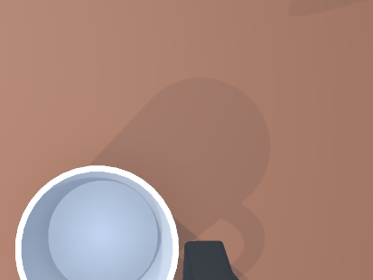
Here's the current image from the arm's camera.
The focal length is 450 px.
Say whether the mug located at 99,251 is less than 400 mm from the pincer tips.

Yes.

